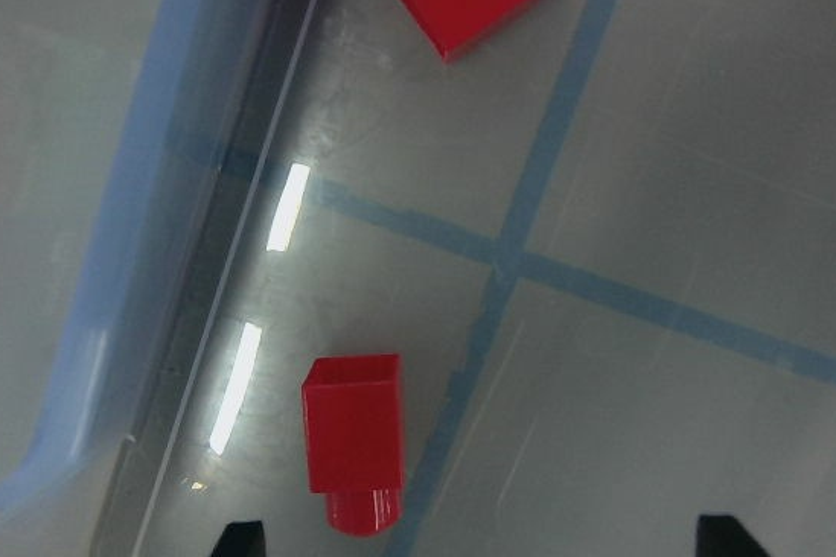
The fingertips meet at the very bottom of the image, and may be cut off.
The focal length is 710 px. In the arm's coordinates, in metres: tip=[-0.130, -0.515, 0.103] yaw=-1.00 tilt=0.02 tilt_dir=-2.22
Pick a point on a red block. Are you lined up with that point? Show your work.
Red block: pixel (350, 391)
Going straight down, the gripper lands at: (455, 400)
Offset right in the picture ≈ -0.034 m
Offset up in the picture ≈ 0.015 m
Picture right, in the arm's axes = (cos(yaw), sin(yaw)) = (cos(-1.00), sin(-1.00)) = (0.540, -0.841)
Picture up, in the arm's axes = (-sin(yaw), cos(yaw)) = (0.841, 0.540)
Move = offset right * picture right + offset up * picture up = -0.034 * (0.540, -0.841) + 0.015 * (0.841, 0.540) = (-0.006, 0.037) m
Goal = tip + move = (-0.130, -0.515) + (-0.006, 0.037) = (-0.136, -0.478) m
Length of the move = sqrt((-0.006)^2 + 0.037^2) = 0.037 m
Lined up (within 0.02 m)? 0.037 >= 0.02, so no
